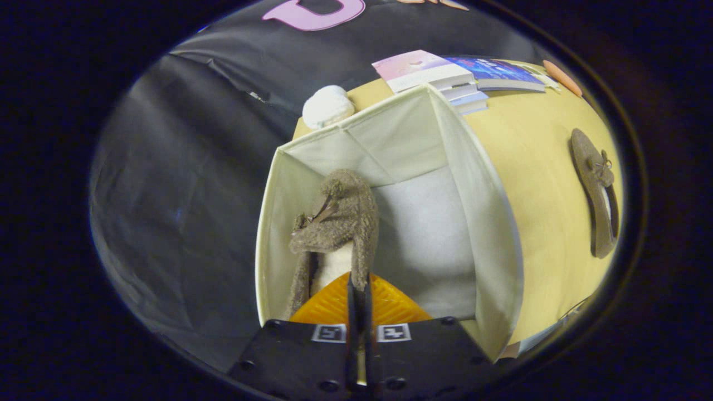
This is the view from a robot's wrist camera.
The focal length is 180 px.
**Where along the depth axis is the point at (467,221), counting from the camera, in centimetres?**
22 cm

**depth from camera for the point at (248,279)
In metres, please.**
0.44 m

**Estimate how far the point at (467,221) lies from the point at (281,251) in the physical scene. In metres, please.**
0.24 m

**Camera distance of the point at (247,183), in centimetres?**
51 cm

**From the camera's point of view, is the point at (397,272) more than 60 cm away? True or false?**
false

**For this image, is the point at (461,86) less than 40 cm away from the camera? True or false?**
true

